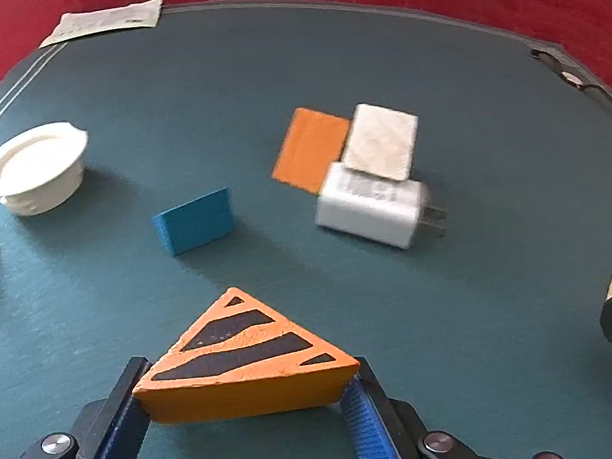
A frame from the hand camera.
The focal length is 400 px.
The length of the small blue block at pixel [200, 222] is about 3 cm.
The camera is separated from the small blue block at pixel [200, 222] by 16 cm.
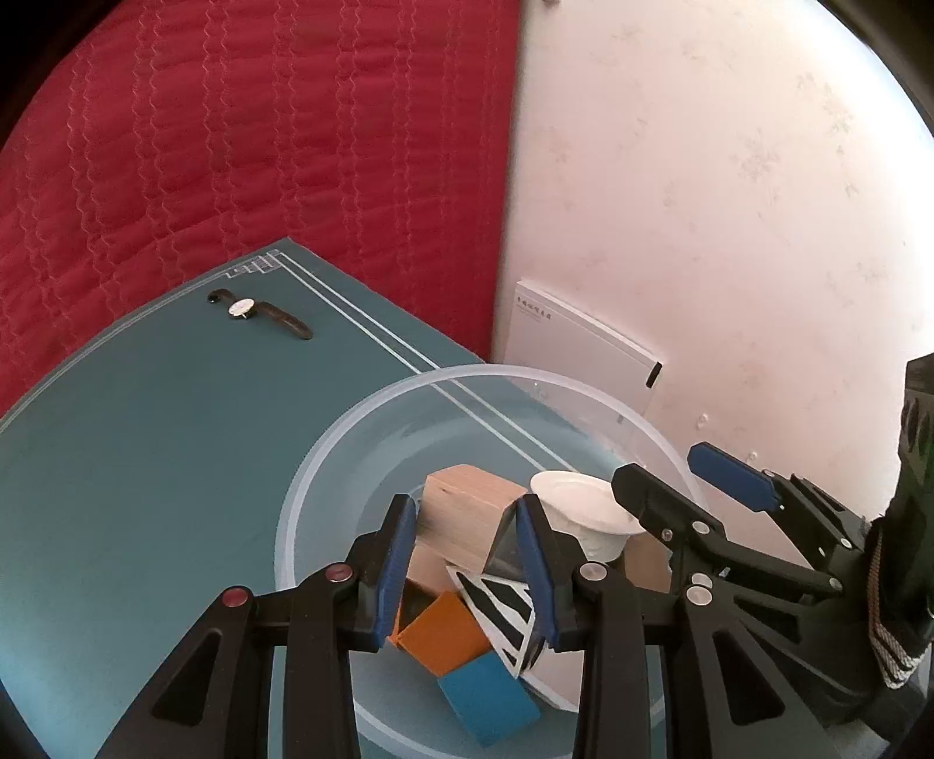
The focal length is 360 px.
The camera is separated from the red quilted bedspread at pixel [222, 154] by 29 cm.
